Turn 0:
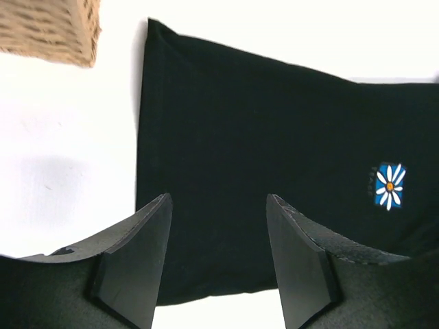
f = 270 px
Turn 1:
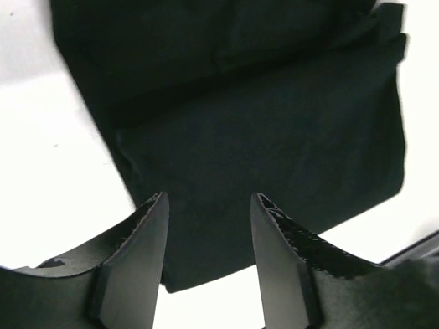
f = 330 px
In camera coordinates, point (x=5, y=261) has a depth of 238 millimeters.
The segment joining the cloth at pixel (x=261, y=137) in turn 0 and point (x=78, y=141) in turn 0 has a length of 224 millimeters.
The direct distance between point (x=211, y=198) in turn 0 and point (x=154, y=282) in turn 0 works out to 230 millimeters.
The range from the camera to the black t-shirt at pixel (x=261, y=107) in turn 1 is 260 millimeters.
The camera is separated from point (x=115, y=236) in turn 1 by 94 millimeters.
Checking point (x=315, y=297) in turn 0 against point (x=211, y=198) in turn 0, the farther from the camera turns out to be point (x=211, y=198) in turn 0.
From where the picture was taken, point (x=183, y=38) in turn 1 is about 220 millimeters away.
